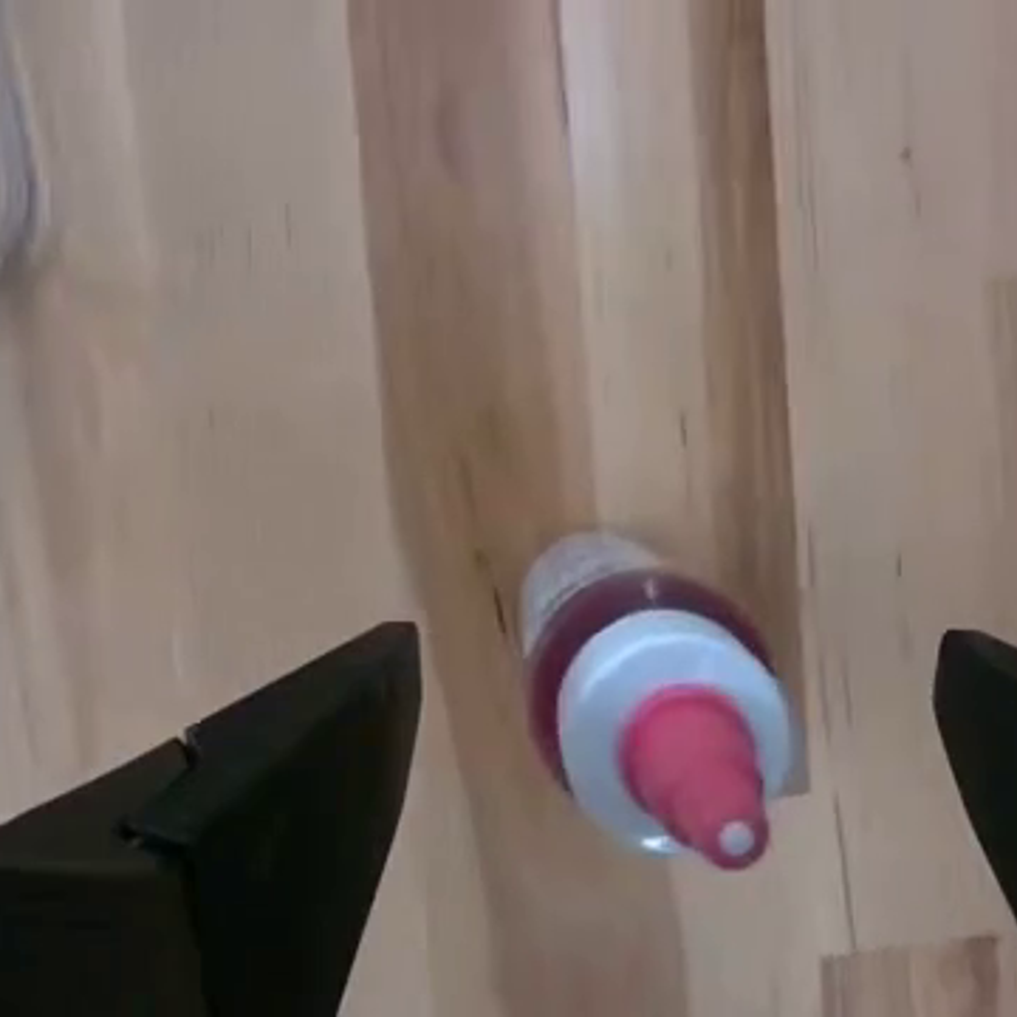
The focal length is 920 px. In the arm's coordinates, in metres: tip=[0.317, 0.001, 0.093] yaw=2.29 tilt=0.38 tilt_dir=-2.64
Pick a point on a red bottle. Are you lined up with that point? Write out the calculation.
Red bottle: at (651, 704)
Spot straight below the gripper: (699, 677)
Offset right in the image ≈ -0.007 m
Offset up in the image ≈ -0.002 m
Image right, in the arm's axes = (cos(yaw), sin(yaw)) = (cos(2.29), sin(2.29)) = (-0.659, 0.752)
Image up, in the arm's axes = (-sin(yaw), cos(yaw)) = (-0.752, -0.659)
Move = offset right × image right + offset up × image up = -0.007 × (-0.659, 0.752) + (-0.002) × (-0.752, -0.659) = (0.006, -0.004) m
New position = tip + move = (0.317, 0.001) + (0.006, -0.004) = (0.323, -0.003) m
Distance to move = √(0.006² + (-0.004)²) = 0.007 m
Lined up (within 0.02 m)? 0.007 < 0.02, so yes
